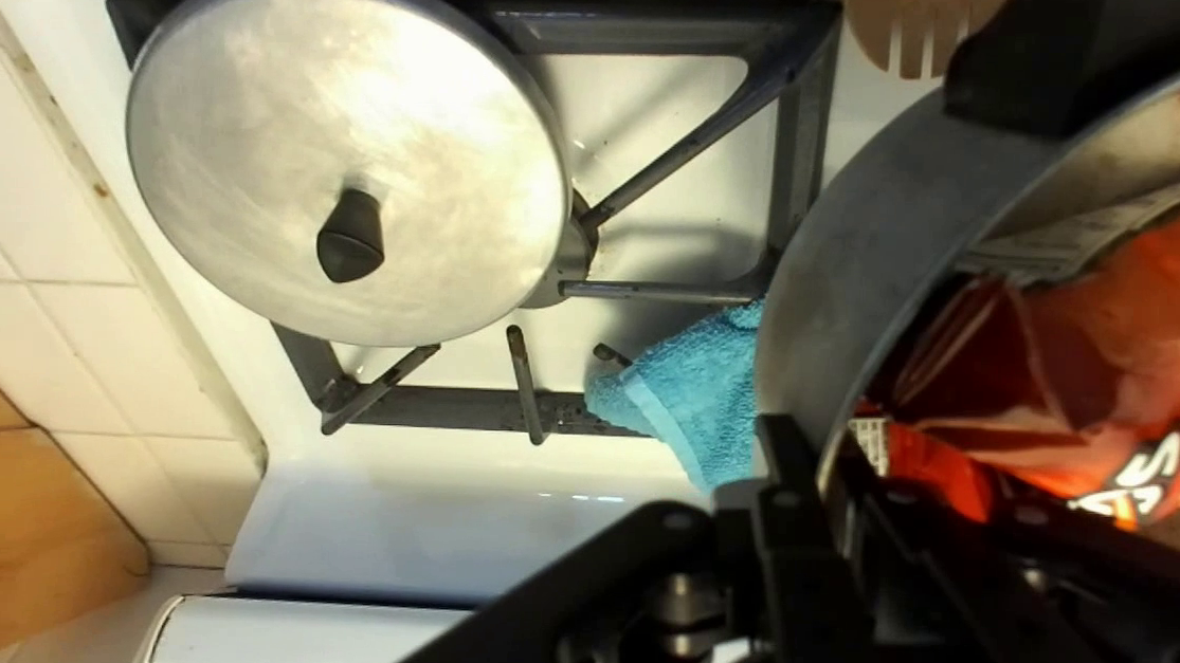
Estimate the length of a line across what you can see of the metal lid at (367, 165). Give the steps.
True size ≈ 14.9 cm
Edges: (132, 165), (562, 165)
Size in the image = 562 - 132 = 430 px
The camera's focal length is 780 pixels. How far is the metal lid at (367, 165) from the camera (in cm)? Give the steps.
Depth = focal length × true size / size in the image = 780 × 14.9 / 430 = 27.0 cm
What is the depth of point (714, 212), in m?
0.36
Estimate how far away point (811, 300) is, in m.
0.16
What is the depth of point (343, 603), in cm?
41.3
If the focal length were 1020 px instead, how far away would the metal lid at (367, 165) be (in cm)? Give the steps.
Depth = focal length × true size / size in the image = 1020 × 14.9 / 430 = 35.3 cm
